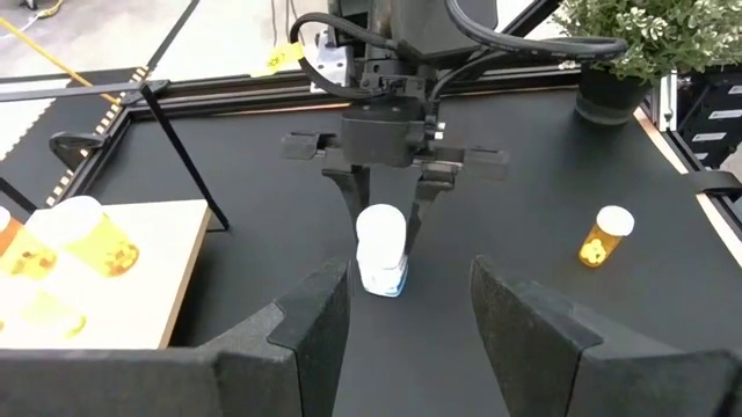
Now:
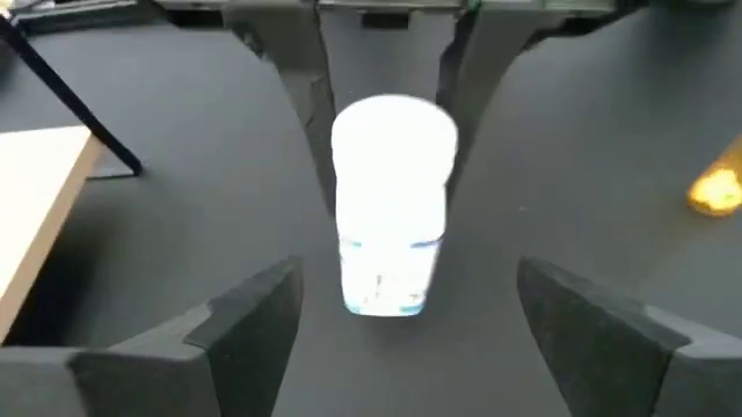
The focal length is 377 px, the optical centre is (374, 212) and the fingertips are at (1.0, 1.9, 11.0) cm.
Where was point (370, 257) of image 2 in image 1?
[378, 283]
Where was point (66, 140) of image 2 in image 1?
[193, 210]
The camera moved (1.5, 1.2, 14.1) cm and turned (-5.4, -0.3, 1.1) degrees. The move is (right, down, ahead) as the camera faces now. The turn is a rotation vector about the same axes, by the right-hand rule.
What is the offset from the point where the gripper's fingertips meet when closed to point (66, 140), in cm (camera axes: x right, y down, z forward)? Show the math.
Match in image 1: (193, 210)
Lens distortion: small
Corrected for the turn = (193, 210) rotated by (5.4, 0.3, -1.1) degrees = (194, 178)
Disparity in x = 194 - 66 = 128 px
Pixels from centre = 194 - 374 = -180 px
Depth = (focal length * move right - pixels from centre * move ahead) / disparity = (377 * 1.5 - (-180) * 14.1) / 128 = (565.5 - (-2538)) / 128 = 3103.5 / 128 = 24.2 cm
Right of the camera ~ -20.0 cm
Down from the camera ~ -4.7 cm
From the fingertips = (right, down, depth) - fingertips = (-20.0, -4.7, 24.2) - (1.0, 1.9, 11.0) = (-21.0, -6.6, 13.2) cm
Between the fingers? no
